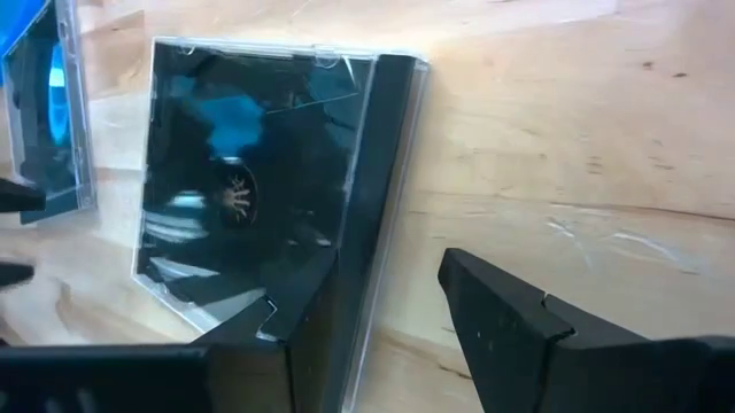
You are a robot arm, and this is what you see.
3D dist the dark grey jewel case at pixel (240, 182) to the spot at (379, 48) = 8.1 cm
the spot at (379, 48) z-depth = 11.9 cm
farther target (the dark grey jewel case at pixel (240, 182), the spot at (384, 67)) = the dark grey jewel case at pixel (240, 182)
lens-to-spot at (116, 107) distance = 21.2 cm
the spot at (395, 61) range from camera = 11.6 cm
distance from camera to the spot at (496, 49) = 9.7 cm
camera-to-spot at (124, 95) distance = 20.6 cm
